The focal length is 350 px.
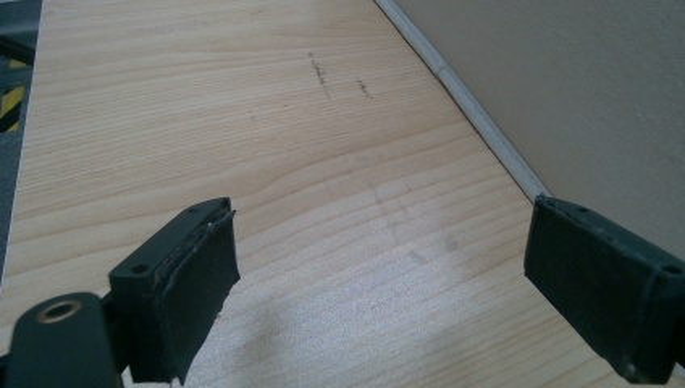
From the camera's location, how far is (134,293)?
0.060 metres

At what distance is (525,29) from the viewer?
0.141 meters

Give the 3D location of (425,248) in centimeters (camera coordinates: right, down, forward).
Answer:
(3.5, 2.3, 14.6)

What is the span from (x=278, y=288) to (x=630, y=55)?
14.2 centimetres

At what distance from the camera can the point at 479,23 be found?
16.4cm

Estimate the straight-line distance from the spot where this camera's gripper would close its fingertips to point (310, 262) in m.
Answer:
0.041

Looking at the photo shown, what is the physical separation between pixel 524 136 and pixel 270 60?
0.472 feet

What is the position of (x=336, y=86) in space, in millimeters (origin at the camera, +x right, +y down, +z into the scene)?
(-2, -60, 197)

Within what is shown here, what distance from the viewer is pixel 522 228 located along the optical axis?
0.153 metres

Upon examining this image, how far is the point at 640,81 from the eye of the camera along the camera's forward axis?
0.356 ft

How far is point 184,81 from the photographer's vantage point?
0.193m

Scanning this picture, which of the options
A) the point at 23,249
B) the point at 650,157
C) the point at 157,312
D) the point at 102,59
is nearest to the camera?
the point at 157,312

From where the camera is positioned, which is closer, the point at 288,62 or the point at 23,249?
the point at 23,249

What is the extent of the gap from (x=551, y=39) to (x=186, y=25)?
0.206m

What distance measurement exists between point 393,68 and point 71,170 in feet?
0.570

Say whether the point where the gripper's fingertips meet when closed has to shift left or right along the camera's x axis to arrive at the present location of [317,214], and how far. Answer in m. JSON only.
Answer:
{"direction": "left", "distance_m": 0.021}

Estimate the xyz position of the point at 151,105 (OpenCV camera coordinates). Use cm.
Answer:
(-9.9, -4.6, 18.2)

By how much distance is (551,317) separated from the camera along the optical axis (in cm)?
13.2

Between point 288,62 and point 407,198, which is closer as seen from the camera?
point 407,198

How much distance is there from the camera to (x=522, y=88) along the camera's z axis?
152mm

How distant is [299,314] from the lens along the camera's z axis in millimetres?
129

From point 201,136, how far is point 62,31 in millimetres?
130

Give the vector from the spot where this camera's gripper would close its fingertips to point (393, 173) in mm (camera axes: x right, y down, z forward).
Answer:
(14, -16, 53)

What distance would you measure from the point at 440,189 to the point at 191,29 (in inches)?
7.19

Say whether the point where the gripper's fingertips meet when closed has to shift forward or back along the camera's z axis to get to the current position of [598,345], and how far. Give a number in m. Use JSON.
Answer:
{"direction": "back", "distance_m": 0.042}

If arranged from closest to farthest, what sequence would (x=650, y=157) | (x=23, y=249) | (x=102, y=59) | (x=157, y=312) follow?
(x=157, y=312) < (x=650, y=157) < (x=23, y=249) < (x=102, y=59)

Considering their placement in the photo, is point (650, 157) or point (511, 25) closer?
point (650, 157)
